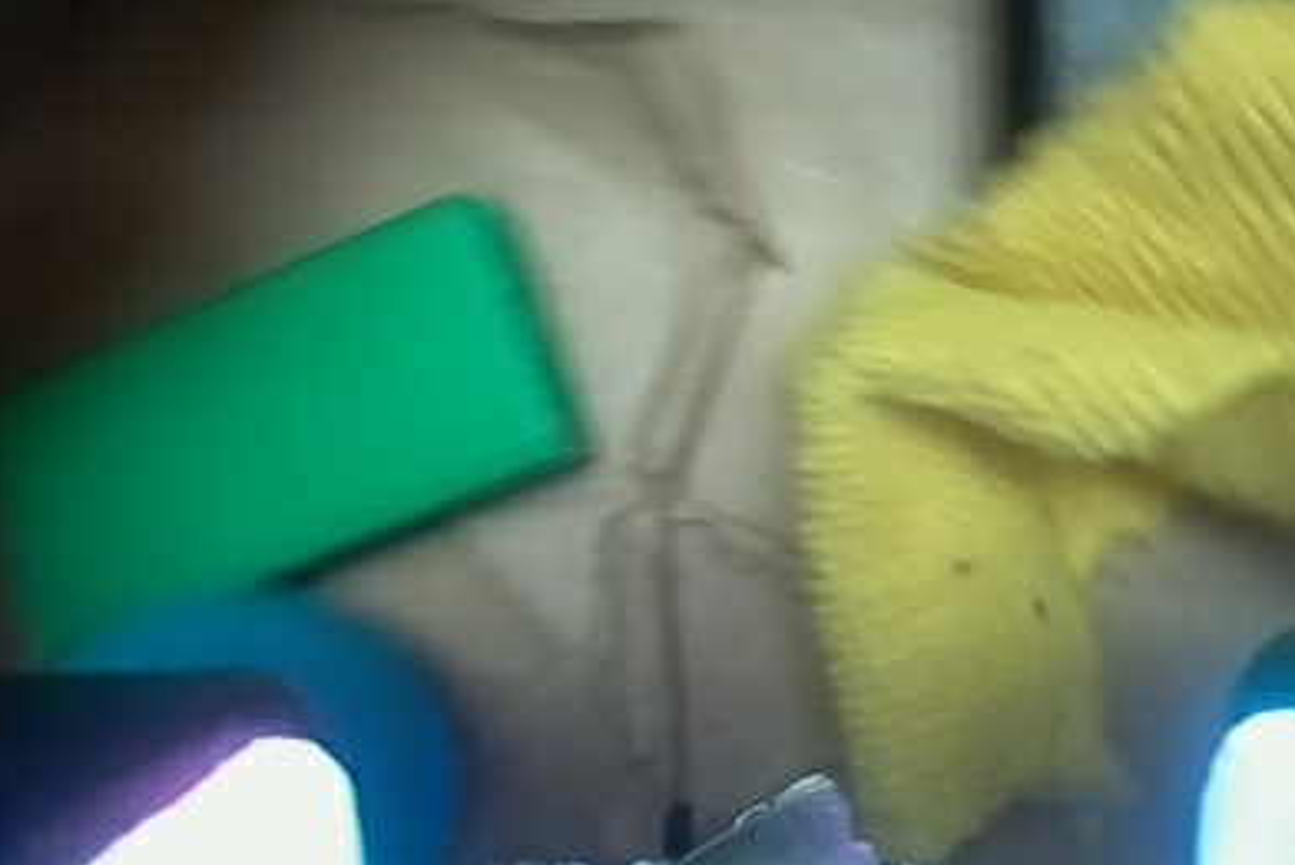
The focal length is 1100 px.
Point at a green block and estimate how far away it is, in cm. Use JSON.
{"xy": [346, 399], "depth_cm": 11.5}
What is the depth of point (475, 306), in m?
0.114
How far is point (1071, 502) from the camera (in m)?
0.110
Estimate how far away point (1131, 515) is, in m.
0.114
